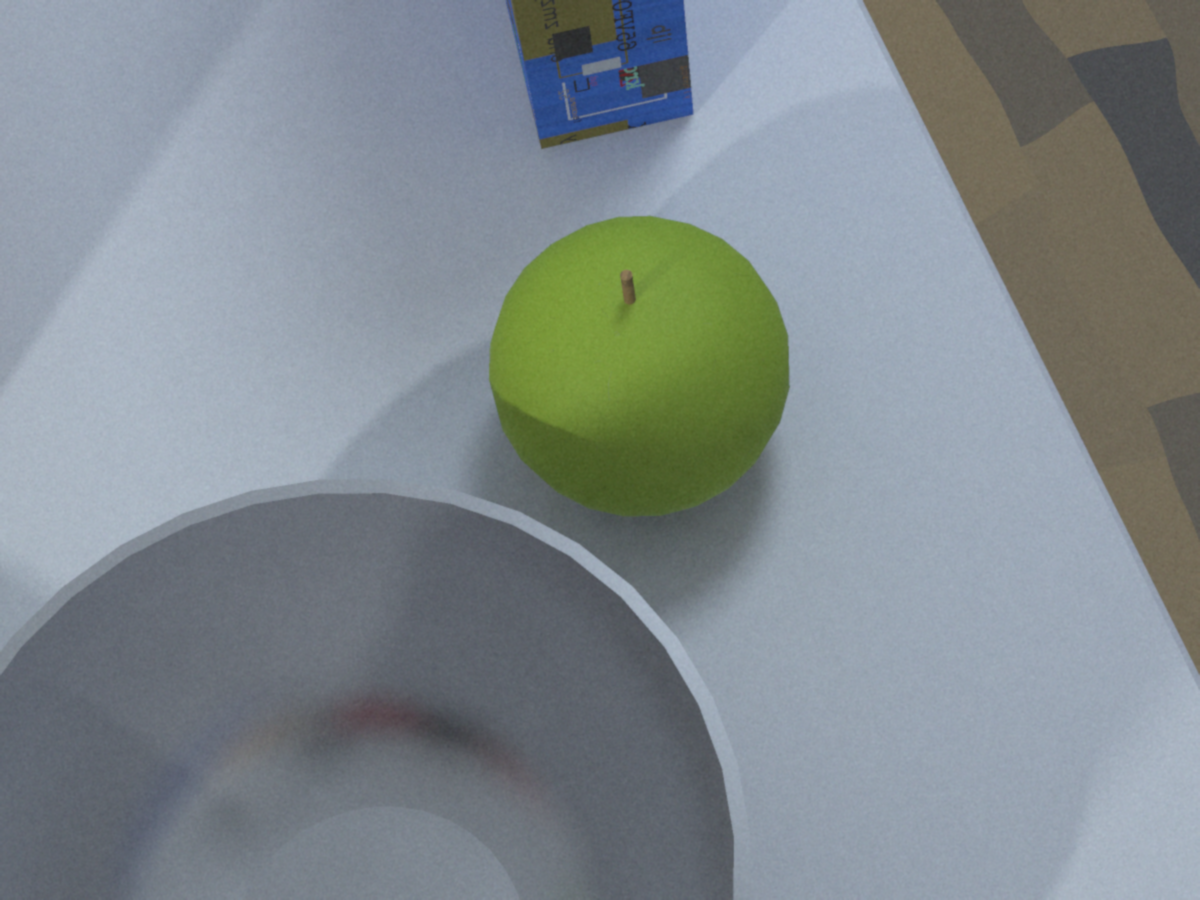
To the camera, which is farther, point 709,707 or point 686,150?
point 686,150

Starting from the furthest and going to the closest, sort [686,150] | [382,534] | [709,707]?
[686,150] > [382,534] > [709,707]

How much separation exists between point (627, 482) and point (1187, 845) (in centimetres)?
13.8

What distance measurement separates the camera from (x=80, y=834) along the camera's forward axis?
503 mm

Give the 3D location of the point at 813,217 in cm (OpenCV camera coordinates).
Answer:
(5.0, -5.5, 58.1)

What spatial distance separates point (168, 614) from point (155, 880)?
2.26 inches

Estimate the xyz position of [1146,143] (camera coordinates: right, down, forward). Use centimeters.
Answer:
(30.8, -17.3, 139.5)

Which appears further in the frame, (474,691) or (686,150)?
(686,150)

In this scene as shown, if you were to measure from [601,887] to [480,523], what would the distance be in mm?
81

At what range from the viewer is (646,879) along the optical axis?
0.495 m

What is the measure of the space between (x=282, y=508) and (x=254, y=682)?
48 millimetres

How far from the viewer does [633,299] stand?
50.5cm

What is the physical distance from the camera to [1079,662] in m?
0.529

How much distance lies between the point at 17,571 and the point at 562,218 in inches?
5.92

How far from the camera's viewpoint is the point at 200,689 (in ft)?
1.688

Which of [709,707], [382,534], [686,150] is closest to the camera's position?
[709,707]

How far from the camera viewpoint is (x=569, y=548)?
18.76 inches

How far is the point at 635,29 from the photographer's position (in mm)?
559

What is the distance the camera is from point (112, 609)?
49.2cm

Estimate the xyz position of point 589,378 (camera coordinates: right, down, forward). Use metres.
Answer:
(-0.002, -0.015, 0.505)

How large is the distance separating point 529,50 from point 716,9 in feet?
0.230

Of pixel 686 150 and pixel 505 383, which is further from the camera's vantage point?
pixel 686 150

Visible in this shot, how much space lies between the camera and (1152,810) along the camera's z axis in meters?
0.514
